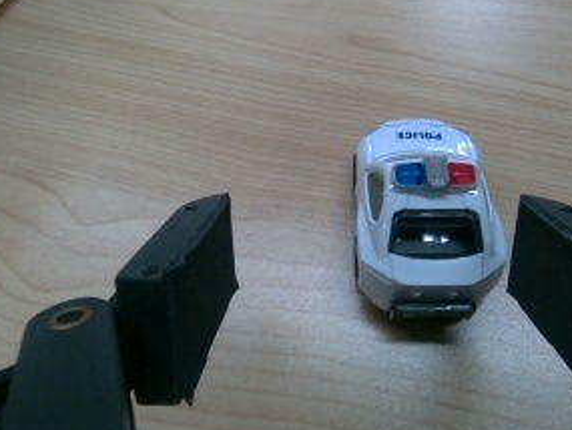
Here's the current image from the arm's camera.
Operator: Which half of the photo would a careless crop have to discard to lose the white toy police car, right or left?
Robot: right
Operator: Would the white toy police car sit on the left once the photo is rotated through 180 degrees?
Robot: yes
